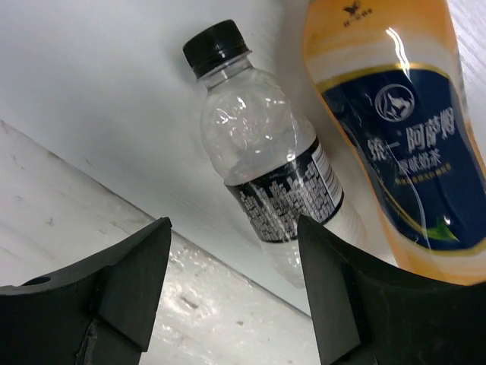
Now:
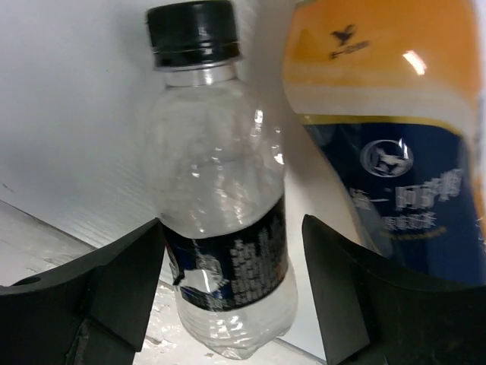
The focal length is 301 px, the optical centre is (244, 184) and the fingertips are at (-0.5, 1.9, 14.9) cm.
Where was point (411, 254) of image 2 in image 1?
[425, 195]
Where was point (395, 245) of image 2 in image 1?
[411, 190]
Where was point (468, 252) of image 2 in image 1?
[473, 187]
